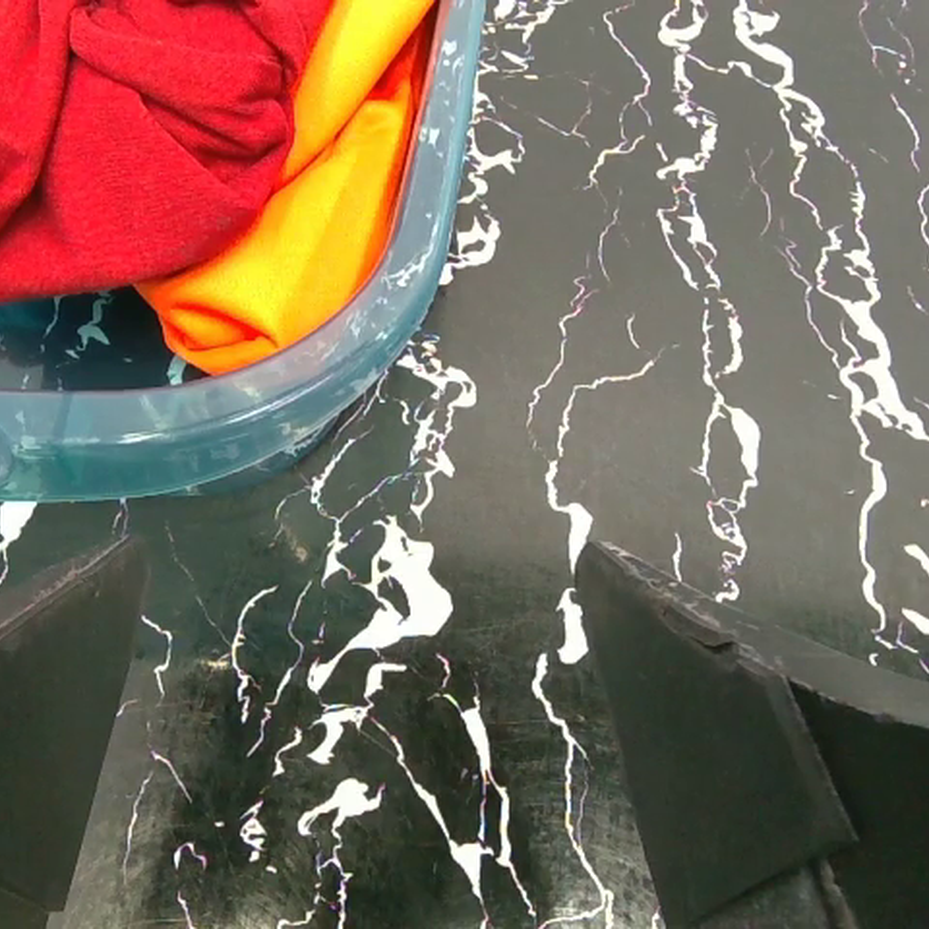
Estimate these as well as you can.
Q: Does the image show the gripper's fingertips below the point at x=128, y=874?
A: No.
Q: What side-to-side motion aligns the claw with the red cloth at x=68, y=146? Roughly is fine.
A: Left 8 centimetres.
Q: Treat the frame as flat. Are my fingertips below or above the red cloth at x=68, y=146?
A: Below.
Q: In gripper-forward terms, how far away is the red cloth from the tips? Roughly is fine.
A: 12 centimetres.
